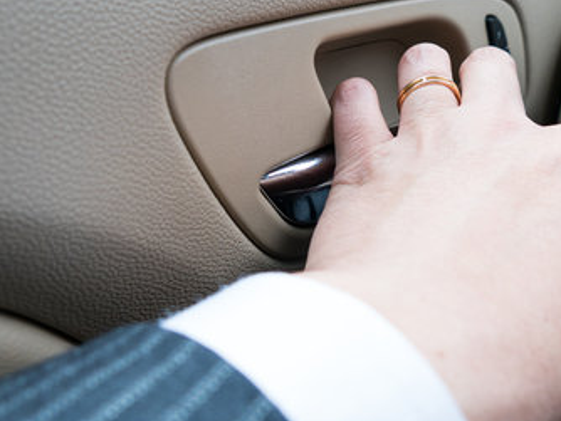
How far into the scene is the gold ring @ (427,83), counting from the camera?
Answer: 27.6 centimetres.
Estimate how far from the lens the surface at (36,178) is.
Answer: 21.0 centimetres.
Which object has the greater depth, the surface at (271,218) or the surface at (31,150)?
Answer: The surface at (271,218).
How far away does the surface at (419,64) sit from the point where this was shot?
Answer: 28.3 centimetres.
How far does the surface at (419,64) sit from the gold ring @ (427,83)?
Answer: 1.1 centimetres.
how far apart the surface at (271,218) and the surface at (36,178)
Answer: 8.4 centimetres.
